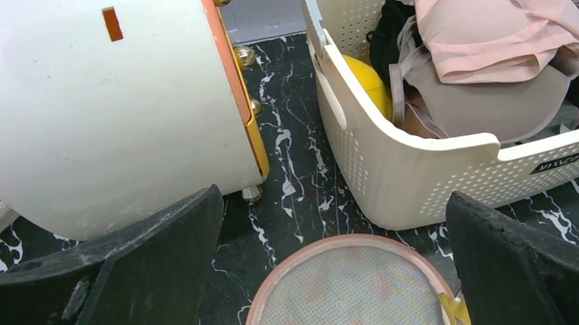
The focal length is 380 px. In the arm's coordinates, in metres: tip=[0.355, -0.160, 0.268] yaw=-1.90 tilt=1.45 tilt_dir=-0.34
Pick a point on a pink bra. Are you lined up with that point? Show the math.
Pink bra: at (497, 19)
Spot straight below the gripper: (323, 318)
Gap right in the picture ≈ 0.156 m
Gap up in the picture ≈ 0.237 m
Picture right, in the arm's axes = (cos(yaw), sin(yaw)) = (cos(-1.90), sin(-1.90)) = (-0.323, -0.946)
Picture up, in the arm's axes = (-sin(yaw), cos(yaw)) = (0.946, -0.323)
Move = gap right × picture right + gap up × picture up = 0.156 × (-0.323, -0.946) + 0.237 × (0.946, -0.323) = (0.174, -0.224) m
Goal = tip + move = (0.355, -0.160) + (0.174, -0.224) = (0.529, -0.384) m
Distance to move = √(0.174² + (-0.224)²) = 0.284 m
Lined up (within 0.02 m)? 0.284 ≥ 0.02, so no
